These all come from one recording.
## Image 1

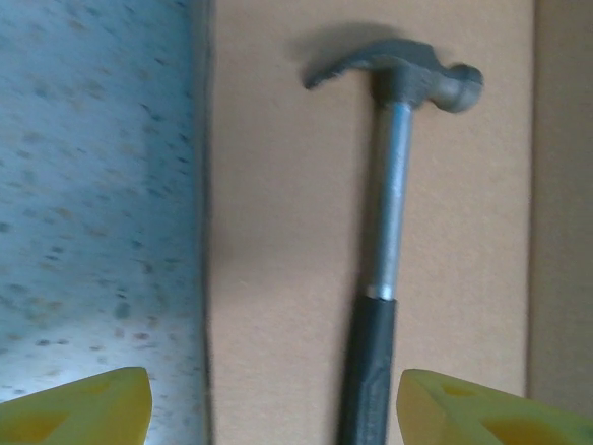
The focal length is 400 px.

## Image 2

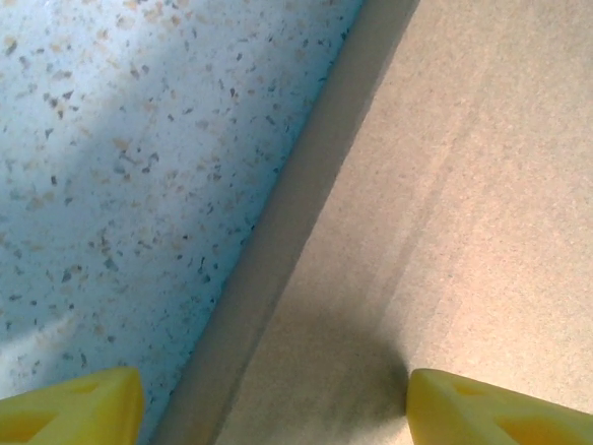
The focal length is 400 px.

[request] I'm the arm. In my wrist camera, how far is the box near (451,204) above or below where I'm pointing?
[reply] Up 3.9 cm
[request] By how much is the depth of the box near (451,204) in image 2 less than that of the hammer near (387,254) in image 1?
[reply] 5.6 cm
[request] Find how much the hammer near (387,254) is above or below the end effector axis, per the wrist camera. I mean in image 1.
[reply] Up 0.2 cm
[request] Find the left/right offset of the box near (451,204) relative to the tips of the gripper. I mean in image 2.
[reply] Right 4.1 cm
